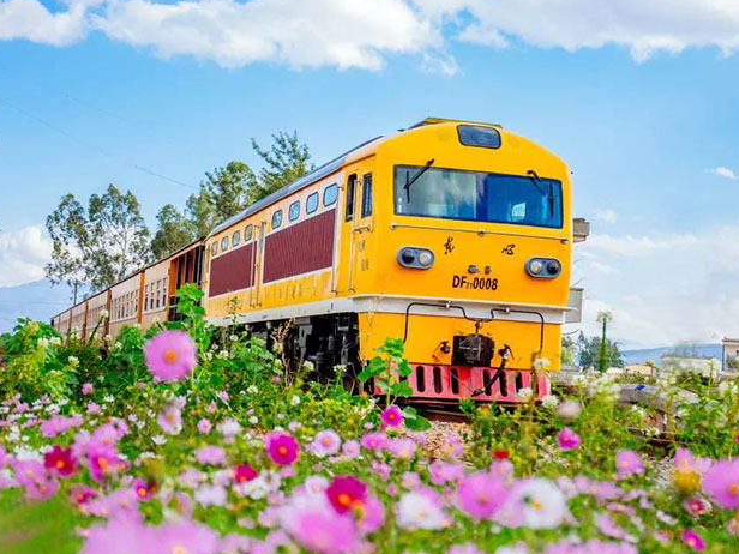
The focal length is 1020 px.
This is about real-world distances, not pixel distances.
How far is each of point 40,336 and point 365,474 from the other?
19.7 ft

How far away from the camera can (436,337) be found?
11.2 meters

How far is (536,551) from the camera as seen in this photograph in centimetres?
241

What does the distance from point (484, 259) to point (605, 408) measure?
6.22 meters

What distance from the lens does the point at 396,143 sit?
11.3m

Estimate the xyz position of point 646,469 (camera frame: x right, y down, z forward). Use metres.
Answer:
(1.18, 0.82, 4.31)

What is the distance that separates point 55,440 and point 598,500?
10.5 ft

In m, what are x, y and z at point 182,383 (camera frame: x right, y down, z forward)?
(-1.32, 0.75, 7.29)

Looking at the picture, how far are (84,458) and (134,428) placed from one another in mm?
1876

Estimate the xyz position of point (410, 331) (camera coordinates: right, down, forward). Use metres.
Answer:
(0.45, 0.59, 11.10)

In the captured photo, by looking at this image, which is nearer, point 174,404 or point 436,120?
point 174,404

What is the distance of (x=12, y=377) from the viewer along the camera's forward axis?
8.56 meters

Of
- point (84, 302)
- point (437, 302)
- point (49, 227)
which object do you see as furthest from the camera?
point (49, 227)

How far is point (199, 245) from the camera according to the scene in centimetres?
2245

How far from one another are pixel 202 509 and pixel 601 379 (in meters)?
2.82

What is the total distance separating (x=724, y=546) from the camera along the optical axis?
298 cm

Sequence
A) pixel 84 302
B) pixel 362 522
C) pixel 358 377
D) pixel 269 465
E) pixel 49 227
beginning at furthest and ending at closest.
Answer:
pixel 49 227, pixel 84 302, pixel 358 377, pixel 269 465, pixel 362 522

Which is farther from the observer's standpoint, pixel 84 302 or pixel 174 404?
pixel 84 302

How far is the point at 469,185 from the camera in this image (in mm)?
11477

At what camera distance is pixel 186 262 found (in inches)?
955

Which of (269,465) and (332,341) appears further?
(332,341)

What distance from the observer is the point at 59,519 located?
120 inches

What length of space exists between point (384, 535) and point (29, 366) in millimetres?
6476
